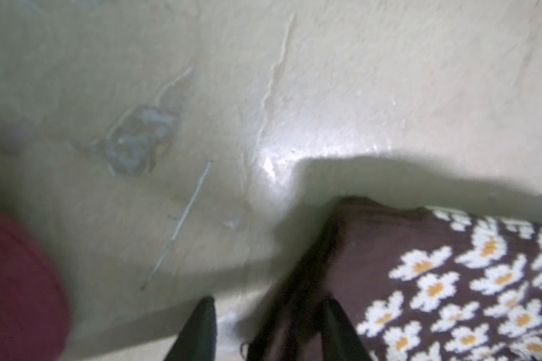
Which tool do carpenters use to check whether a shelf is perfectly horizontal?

A spirit level

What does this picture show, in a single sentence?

It shows a robot gripper's dark fingertips near a brown daisy-patterned piece of fabric on a worn, pale surface, with part of a dark red object at the left.

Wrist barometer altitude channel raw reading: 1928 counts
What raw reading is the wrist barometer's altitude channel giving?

1928 counts

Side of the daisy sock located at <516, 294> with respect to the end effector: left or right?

Right

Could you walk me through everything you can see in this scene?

A dark brown piece of fabric with white, orange-centred daisies lies at the lower right on a pale, shiny, scuffed surface. Part of a rounded dark red object shows at the left edge, and the dark tips of a gripper poke in from the bottom. The surface has a chipped grey patch, some scratches and a bright spot of reflected light.

